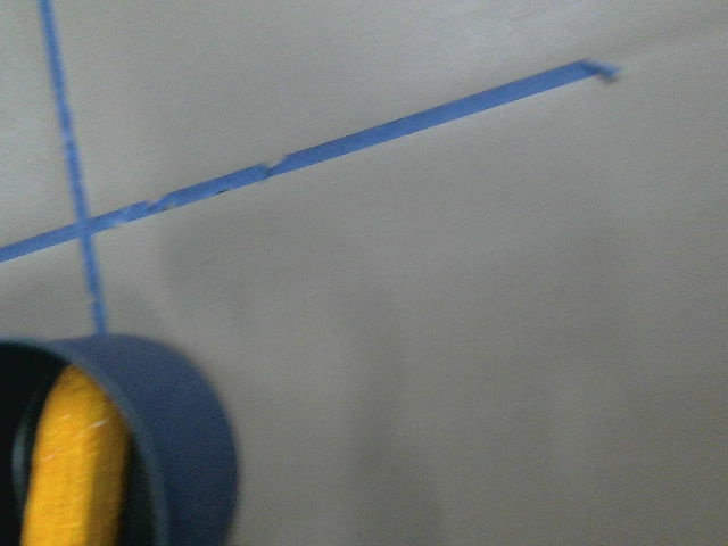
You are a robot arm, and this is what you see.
Input: Quick one: depth of pixel (x=423, y=270) in inches?
Output: 12 inches or so.
Input: Quick one: depth of pixel (x=505, y=123) in inches?
Output: Estimated at 11 inches.
Input: What's the camera depth reading for pixel (x=241, y=132) in inches?
Output: Maybe 13 inches.
Input: How far does pixel (x=423, y=270) sit from pixel (x=505, y=123) in inches?
Output: Close to 4 inches.
